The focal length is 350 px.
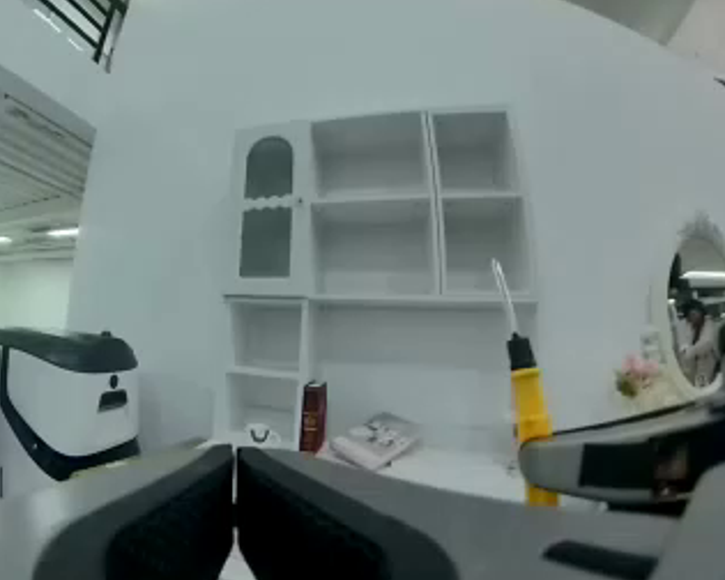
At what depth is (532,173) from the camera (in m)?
1.30

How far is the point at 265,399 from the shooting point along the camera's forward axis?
4.348ft

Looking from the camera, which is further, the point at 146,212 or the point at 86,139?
the point at 86,139

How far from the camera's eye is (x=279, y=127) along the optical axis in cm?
120.2

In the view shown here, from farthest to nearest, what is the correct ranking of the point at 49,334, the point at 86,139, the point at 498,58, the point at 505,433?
1. the point at 86,139
2. the point at 498,58
3. the point at 505,433
4. the point at 49,334

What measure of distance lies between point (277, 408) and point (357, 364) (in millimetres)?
360

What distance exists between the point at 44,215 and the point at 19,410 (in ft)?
12.88

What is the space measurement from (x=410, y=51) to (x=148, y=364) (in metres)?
1.90

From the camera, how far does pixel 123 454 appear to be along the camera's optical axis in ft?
3.46

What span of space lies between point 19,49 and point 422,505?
2344 mm

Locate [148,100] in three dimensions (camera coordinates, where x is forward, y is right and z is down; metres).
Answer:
(1.611, -1.186, -1.155)

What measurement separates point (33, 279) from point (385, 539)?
6.46 metres

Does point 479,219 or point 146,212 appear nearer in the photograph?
point 479,219

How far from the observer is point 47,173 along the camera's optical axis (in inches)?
92.50

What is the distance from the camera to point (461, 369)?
1.31 meters

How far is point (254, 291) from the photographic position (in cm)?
112.7

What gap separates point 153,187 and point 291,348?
1.11 meters

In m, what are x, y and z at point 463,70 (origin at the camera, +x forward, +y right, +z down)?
(1.397, 0.483, -0.911)

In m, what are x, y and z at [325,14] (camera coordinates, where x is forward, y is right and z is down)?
(1.535, -0.090, -1.415)

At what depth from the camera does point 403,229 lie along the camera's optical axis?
1.36 meters

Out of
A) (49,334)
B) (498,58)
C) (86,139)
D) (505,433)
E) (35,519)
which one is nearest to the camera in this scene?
(35,519)

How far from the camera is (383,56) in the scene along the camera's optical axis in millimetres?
1454

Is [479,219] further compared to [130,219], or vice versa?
[130,219]
